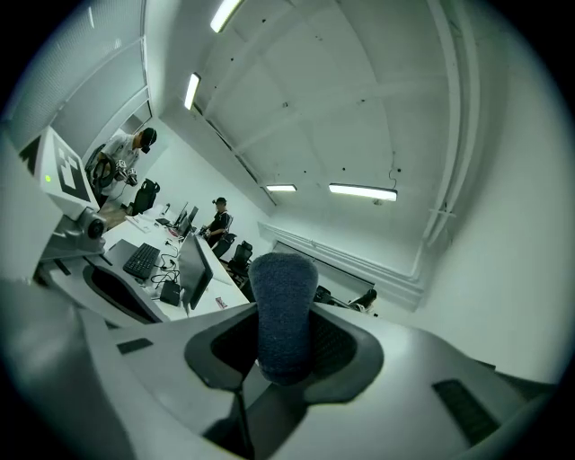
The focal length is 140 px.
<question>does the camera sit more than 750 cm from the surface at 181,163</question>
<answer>no</answer>
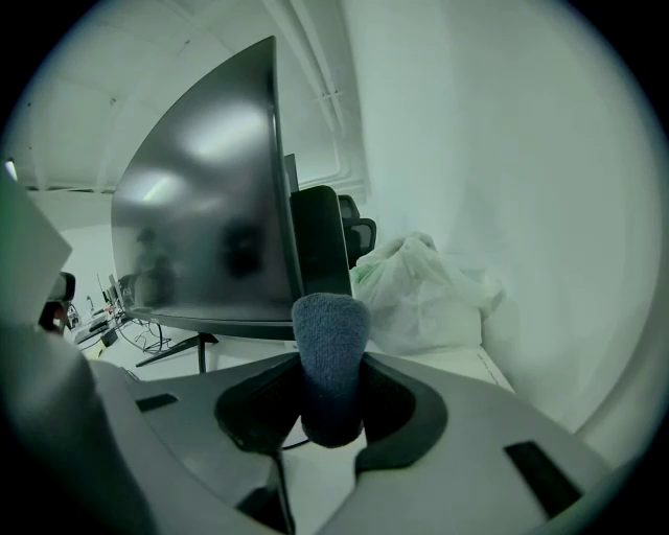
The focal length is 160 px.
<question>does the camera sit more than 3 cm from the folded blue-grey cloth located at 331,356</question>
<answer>yes</answer>
